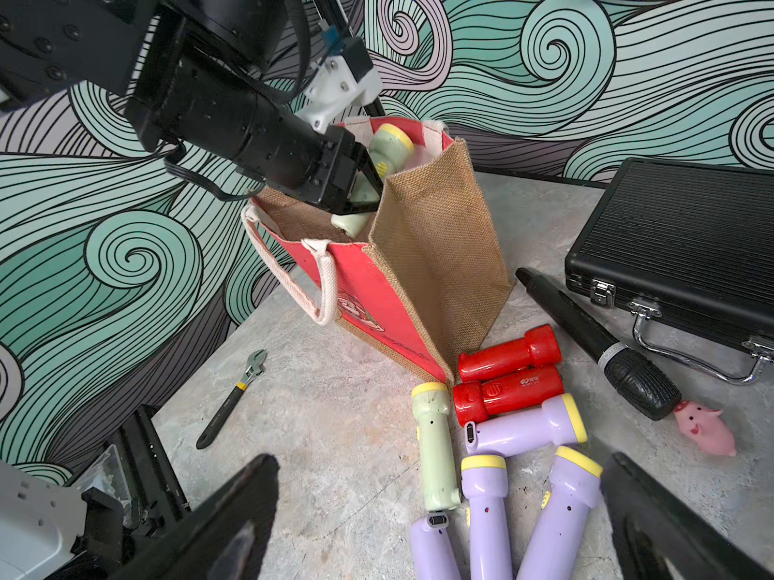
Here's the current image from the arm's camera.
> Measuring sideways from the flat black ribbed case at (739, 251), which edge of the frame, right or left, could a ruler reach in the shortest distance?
right
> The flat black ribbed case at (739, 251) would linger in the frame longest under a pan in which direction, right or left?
right
